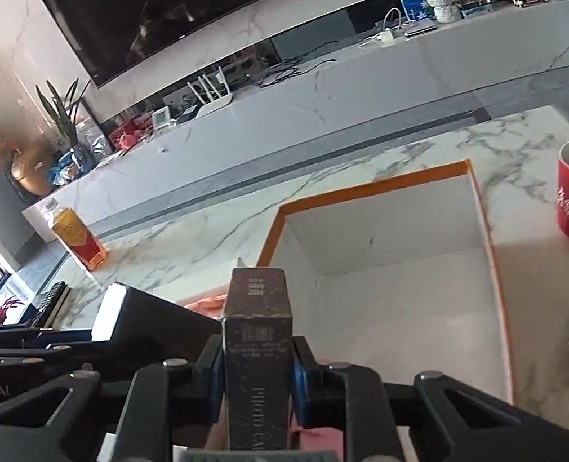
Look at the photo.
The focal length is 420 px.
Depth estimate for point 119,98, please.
Maybe 223 centimeters.
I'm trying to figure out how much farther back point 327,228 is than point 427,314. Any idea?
Approximately 7 centimeters.
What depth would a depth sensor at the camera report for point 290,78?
It's about 183 centimeters away.
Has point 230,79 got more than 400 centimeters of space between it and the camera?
no
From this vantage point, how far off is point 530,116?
The camera is 61 centimeters from point 530,116.
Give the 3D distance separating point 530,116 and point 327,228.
Straight line: 43 centimeters.
